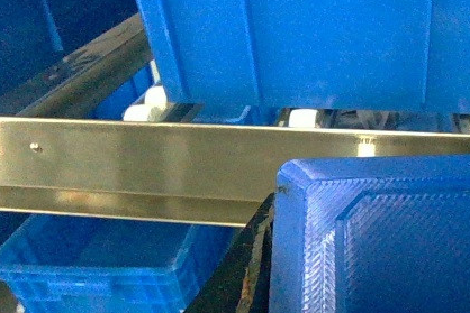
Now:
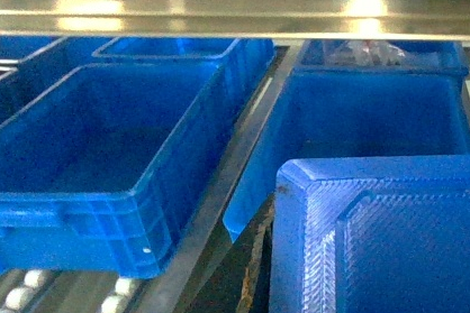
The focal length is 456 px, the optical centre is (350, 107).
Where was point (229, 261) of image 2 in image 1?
on the gripper
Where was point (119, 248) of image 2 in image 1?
[160, 310]
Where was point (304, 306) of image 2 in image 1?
moved
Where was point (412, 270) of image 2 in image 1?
moved
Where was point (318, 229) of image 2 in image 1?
moved
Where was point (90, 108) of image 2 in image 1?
hidden
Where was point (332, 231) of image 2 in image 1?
moved
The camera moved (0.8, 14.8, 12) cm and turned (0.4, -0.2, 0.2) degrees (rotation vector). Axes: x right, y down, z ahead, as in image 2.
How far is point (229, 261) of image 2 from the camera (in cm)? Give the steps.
Same point in image 1: it moves with the camera, so can't triangulate
Estimated depth ~ 6.7 cm
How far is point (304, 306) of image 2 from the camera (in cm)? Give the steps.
Same point in image 1: it moved, so can't triangulate
Estimated depth ~ 7.0 cm
